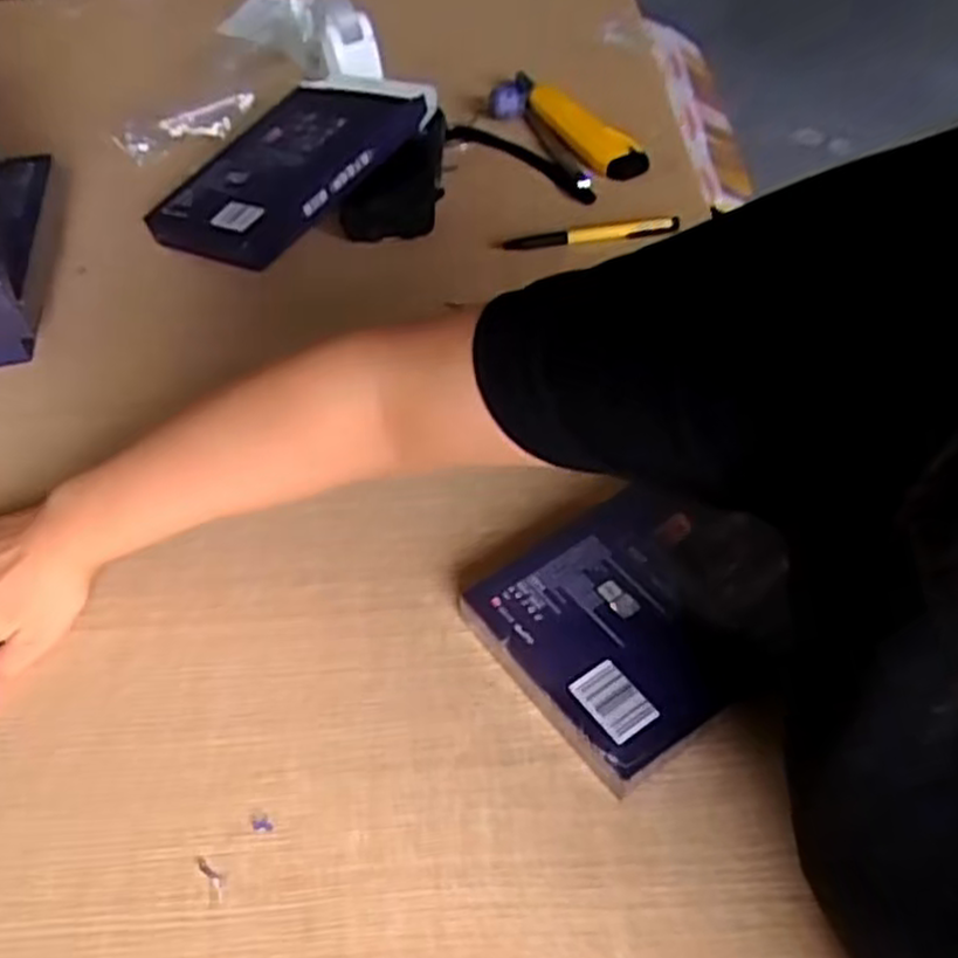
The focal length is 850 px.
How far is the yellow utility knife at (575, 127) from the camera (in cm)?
72.0
